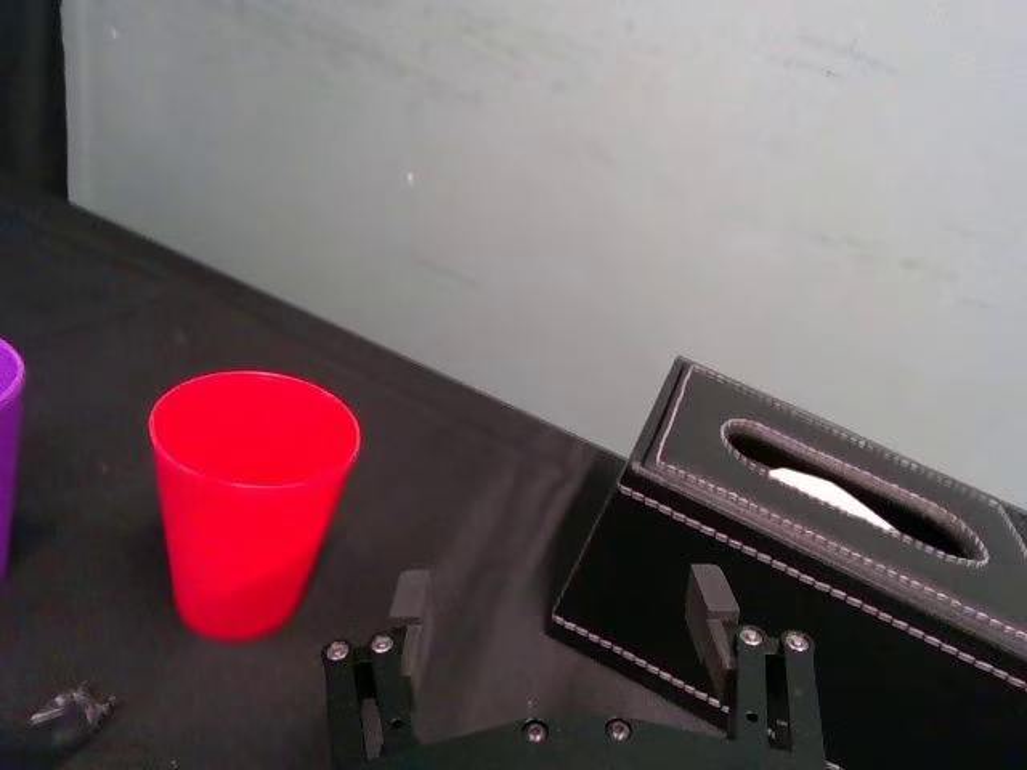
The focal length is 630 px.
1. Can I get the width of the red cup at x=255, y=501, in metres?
around 0.056 metres
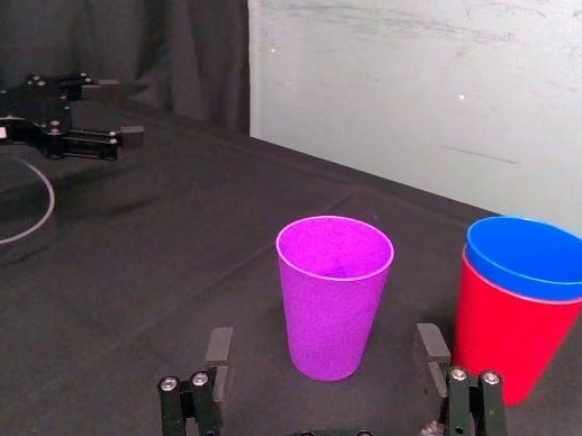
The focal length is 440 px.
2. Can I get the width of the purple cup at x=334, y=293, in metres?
around 0.054 metres
